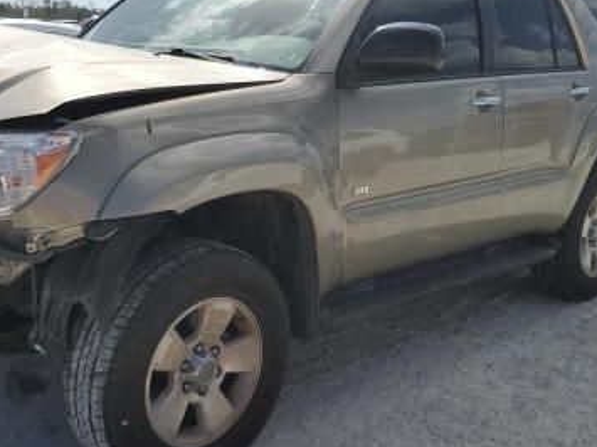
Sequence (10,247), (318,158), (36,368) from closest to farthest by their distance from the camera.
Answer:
(10,247) < (318,158) < (36,368)

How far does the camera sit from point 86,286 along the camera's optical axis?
9.08 feet

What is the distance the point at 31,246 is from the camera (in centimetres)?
256

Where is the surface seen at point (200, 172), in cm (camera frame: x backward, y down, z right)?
(-281, -17, -32)

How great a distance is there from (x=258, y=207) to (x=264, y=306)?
0.42 meters

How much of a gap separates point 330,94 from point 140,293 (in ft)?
3.56

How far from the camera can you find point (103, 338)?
2706 millimetres

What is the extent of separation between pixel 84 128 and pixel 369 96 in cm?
126

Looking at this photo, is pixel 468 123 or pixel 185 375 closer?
pixel 185 375

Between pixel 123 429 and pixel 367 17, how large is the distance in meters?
1.87

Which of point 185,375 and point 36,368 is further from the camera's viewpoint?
point 36,368

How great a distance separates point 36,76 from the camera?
2773 mm

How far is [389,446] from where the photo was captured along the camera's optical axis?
341 centimetres

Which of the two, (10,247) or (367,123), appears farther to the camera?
(367,123)

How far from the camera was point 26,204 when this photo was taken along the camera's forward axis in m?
2.51

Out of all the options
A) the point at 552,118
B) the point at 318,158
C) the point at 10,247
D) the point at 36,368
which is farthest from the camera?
the point at 552,118

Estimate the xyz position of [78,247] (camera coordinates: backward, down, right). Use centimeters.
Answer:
(-274, 8, -70)

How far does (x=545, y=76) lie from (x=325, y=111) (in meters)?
1.74

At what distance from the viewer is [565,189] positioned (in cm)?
479

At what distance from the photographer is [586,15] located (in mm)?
5021

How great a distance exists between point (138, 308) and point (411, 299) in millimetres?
1435

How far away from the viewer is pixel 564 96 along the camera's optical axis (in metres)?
4.64

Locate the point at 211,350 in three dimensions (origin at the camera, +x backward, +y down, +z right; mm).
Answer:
(-3027, 442, -305)
